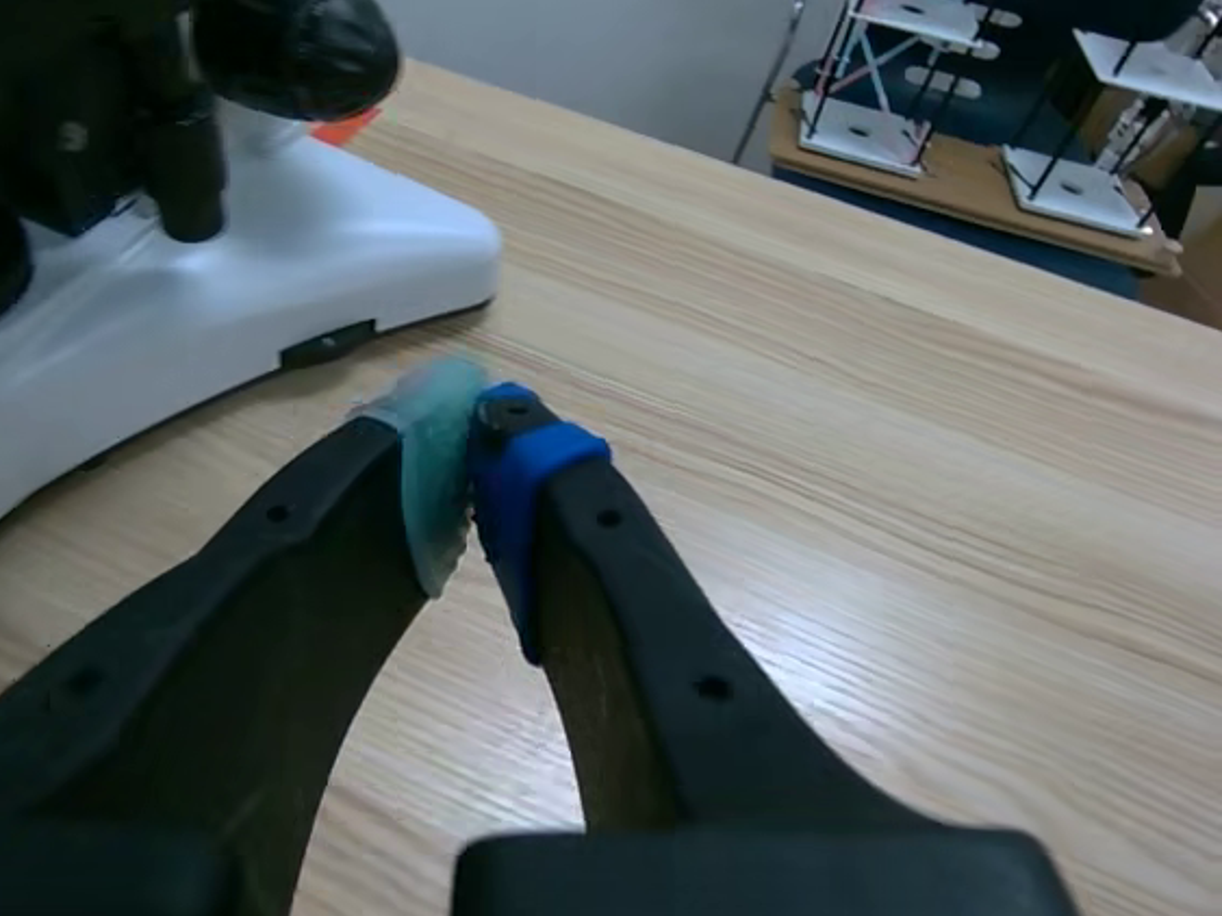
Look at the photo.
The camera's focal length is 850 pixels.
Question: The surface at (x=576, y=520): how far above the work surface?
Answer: about 7.9 in

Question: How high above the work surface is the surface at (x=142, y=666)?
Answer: about 8.2 in

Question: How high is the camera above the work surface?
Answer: about 10.9 in

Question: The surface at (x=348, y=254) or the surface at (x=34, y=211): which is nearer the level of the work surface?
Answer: the surface at (x=348, y=254)

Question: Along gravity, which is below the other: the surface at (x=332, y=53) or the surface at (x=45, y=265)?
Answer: the surface at (x=45, y=265)

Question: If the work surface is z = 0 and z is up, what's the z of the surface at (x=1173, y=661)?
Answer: about 0.0 in

